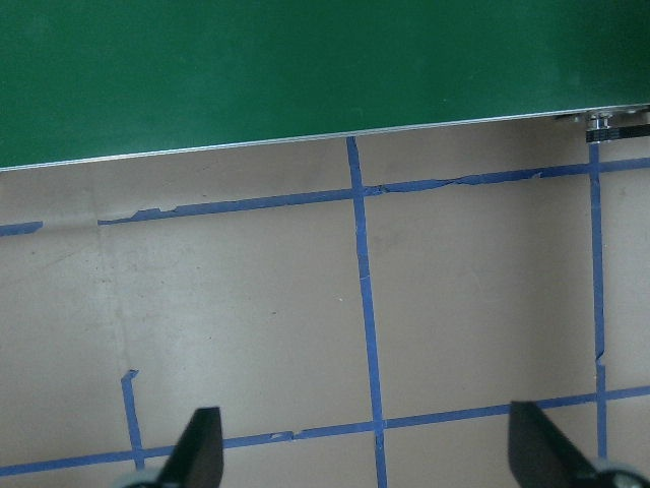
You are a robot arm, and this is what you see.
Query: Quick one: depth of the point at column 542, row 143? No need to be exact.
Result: Approximately 18 inches.
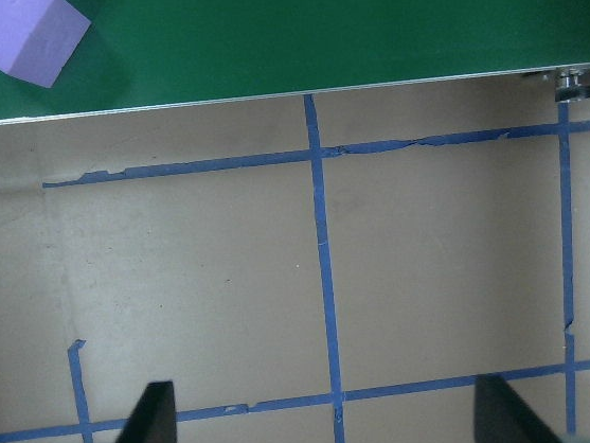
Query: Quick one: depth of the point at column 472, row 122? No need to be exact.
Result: Approximately 18 inches.
